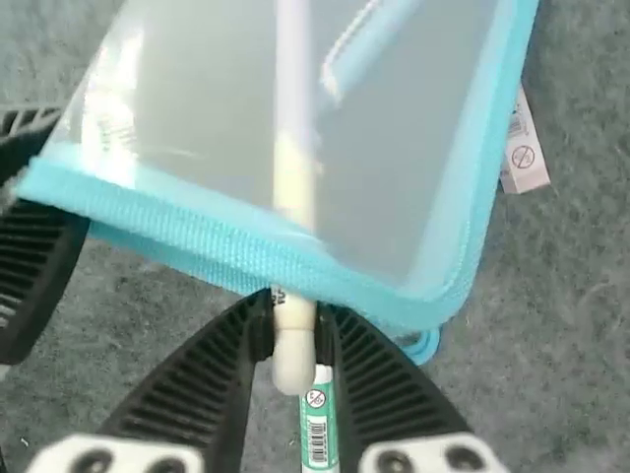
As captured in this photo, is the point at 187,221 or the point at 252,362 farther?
the point at 187,221

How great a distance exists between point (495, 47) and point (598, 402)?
0.190 m

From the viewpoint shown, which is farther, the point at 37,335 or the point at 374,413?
the point at 37,335

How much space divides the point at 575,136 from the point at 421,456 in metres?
0.199

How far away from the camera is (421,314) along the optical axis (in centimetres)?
15.1

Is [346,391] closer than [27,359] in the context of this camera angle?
Yes

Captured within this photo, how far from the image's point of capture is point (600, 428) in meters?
0.239

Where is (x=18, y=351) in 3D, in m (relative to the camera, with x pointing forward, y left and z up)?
(0.120, 0.083, -0.031)

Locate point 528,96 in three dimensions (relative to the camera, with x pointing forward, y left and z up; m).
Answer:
(0.217, -0.099, 0.069)

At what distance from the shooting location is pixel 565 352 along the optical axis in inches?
9.19

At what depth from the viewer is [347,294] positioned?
0.138 meters

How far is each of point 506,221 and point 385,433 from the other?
16.8cm

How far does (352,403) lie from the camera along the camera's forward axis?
0.299 ft

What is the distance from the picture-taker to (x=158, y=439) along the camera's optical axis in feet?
0.261

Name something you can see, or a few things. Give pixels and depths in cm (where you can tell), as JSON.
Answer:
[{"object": "white pen", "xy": [293, 207]}, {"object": "pouch", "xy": [413, 118], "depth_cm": 21.0}]

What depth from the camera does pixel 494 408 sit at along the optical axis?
0.778ft

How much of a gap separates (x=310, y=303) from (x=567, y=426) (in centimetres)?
18.9

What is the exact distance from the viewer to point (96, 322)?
232mm
